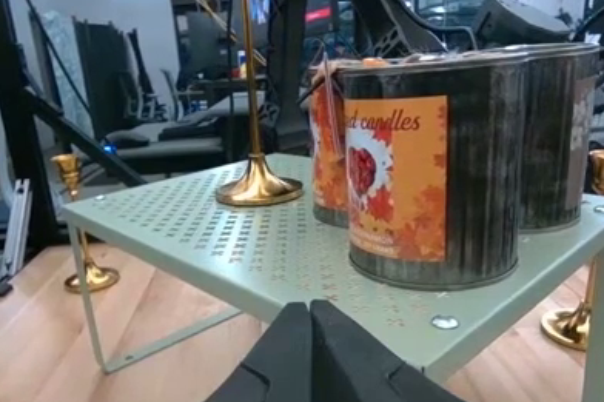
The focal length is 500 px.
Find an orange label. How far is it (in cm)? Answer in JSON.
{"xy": [396, 127], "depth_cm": 17.1}
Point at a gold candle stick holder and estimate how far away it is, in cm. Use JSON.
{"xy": [564, 321], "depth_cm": 44.9}
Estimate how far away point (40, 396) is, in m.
0.41
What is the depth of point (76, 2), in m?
3.02
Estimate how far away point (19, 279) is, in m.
0.66
